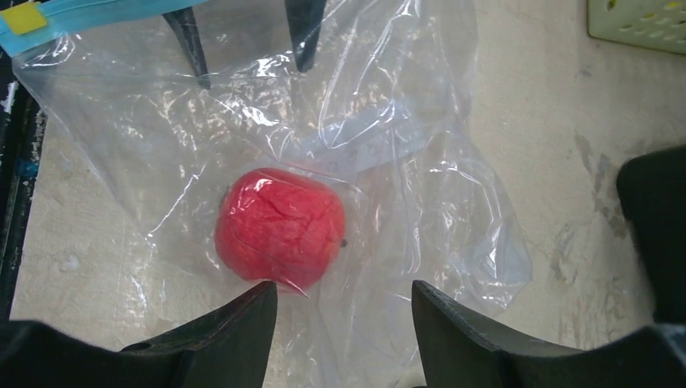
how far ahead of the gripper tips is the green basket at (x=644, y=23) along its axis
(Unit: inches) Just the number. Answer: 7.7
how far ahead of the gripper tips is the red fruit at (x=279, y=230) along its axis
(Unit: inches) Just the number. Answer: 1.2
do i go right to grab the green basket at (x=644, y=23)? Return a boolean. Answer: true
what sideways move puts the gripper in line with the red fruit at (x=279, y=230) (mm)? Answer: 31 left
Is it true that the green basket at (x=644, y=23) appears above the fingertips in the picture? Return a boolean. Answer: true
